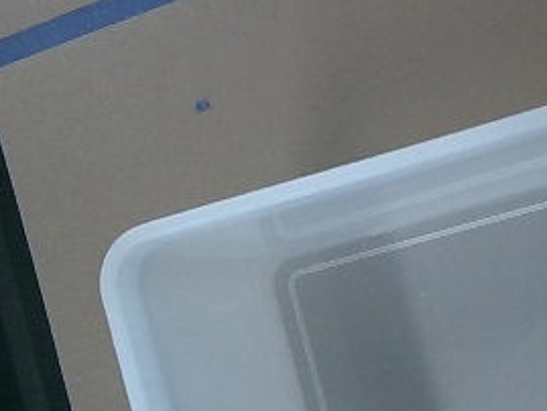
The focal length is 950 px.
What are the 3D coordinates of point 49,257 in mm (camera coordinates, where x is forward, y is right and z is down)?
(346, -80, 19)

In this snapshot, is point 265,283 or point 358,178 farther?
point 265,283

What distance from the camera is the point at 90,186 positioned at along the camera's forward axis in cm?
34.4

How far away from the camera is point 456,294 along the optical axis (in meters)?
0.30

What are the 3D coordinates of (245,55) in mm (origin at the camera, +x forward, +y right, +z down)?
(331, -10, -52)

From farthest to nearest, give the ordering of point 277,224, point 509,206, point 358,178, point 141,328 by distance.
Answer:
point 277,224 → point 509,206 → point 141,328 → point 358,178

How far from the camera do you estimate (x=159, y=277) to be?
0.810 ft

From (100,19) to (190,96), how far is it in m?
0.04

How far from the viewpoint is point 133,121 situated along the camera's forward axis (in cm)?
34.1

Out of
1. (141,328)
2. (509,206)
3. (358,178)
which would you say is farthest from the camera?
(509,206)

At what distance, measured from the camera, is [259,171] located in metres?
0.33

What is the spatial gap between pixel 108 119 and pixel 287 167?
6.8 cm

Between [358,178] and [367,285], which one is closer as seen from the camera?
[358,178]

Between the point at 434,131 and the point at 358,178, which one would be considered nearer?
the point at 358,178

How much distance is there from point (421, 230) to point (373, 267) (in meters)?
0.02

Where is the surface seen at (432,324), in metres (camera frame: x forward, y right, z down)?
(0.306, 0.052, 0.039)

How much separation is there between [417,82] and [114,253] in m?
0.13

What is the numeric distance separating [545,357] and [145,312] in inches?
5.21

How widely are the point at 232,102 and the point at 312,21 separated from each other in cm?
3.9

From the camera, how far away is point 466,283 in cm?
30.3

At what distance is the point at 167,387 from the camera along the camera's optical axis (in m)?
0.24

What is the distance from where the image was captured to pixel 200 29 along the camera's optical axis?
33.6cm

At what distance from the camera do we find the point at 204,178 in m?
0.33
